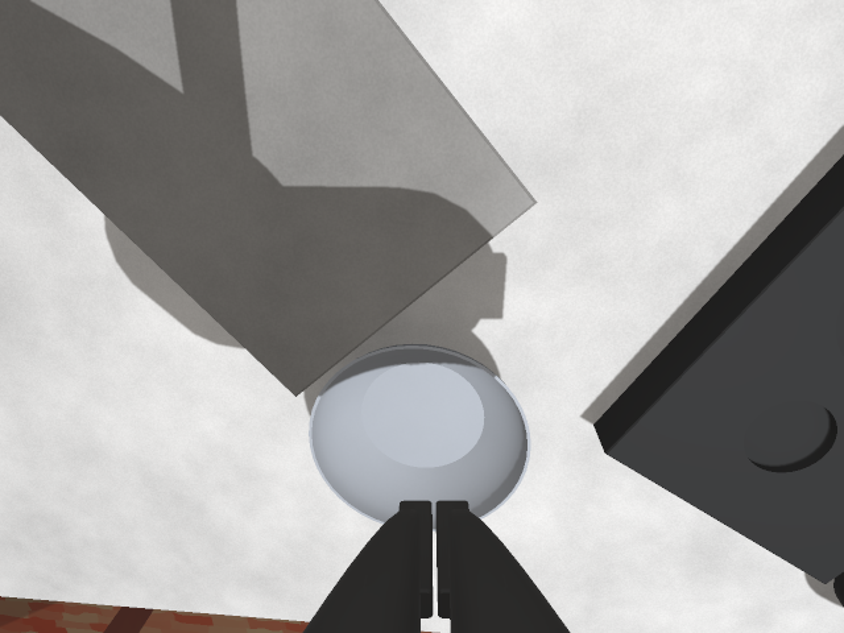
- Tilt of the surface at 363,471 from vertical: 43 degrees
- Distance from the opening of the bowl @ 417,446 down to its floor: 1.9 centimetres
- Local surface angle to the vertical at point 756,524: 90 degrees
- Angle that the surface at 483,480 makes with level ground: 49 degrees
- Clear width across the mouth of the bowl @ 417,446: 7.8 centimetres
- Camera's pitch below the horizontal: 68 degrees
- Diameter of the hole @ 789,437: 3.0 centimetres
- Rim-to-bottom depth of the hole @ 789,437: 0.3 centimetres
